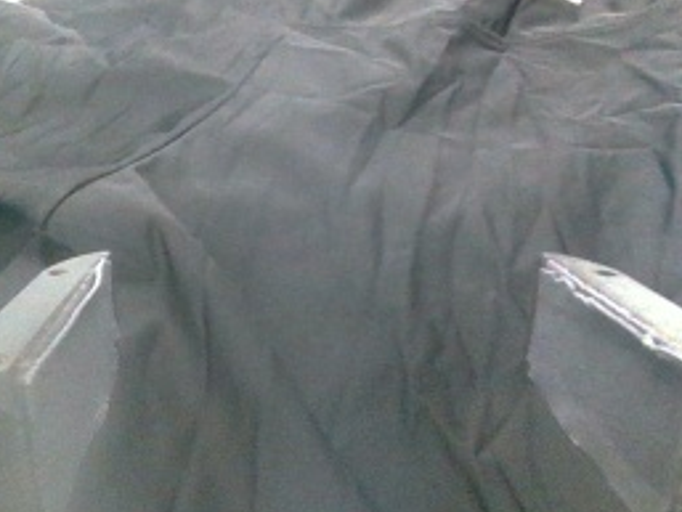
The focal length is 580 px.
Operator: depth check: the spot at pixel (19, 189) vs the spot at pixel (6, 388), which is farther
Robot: spot at pixel (19, 189)
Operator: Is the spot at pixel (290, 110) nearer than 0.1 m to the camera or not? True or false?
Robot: False
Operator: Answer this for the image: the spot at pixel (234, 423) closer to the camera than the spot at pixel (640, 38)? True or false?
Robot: True
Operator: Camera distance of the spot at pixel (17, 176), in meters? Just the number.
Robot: 0.151
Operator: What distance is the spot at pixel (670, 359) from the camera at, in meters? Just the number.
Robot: 0.074
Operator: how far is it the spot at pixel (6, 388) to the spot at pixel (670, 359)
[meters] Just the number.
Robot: 0.077
